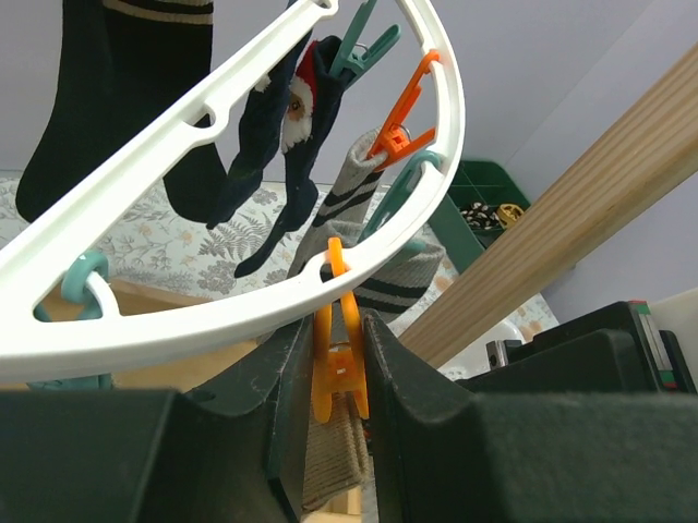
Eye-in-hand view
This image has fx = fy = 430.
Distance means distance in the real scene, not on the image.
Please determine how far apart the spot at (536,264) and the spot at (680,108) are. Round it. Around 10 cm
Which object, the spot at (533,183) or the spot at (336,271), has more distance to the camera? The spot at (533,183)
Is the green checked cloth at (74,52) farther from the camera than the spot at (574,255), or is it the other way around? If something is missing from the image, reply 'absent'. absent
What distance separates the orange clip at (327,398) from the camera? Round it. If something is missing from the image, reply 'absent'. Around 14 cm
